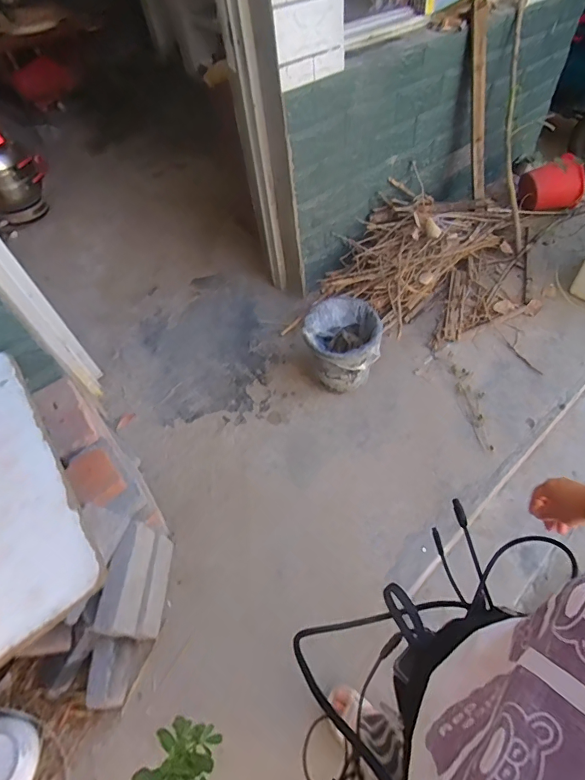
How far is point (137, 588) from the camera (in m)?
1.064
